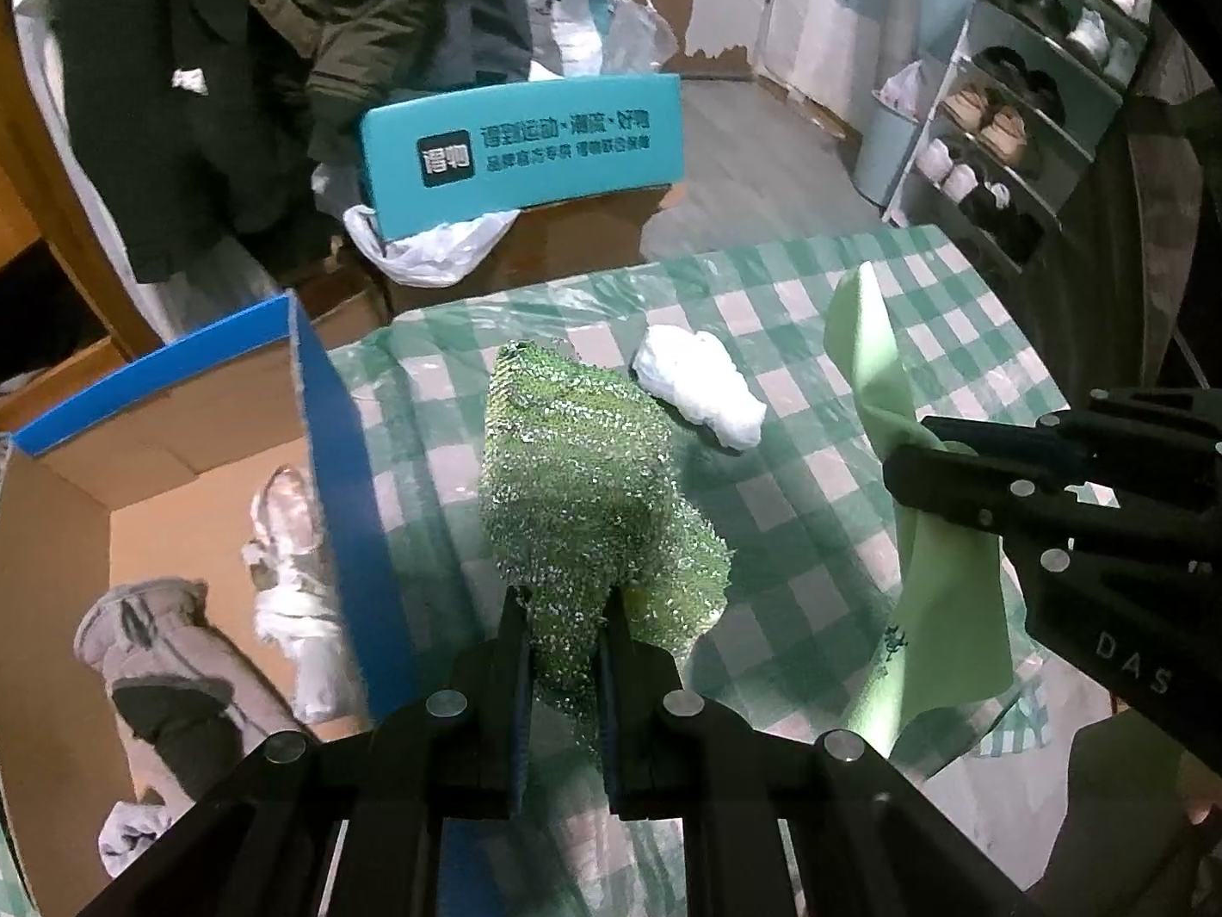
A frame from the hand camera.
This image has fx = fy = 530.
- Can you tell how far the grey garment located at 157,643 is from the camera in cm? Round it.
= 20
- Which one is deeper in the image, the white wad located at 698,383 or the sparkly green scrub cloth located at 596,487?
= white wad
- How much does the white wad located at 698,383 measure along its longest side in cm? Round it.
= 9
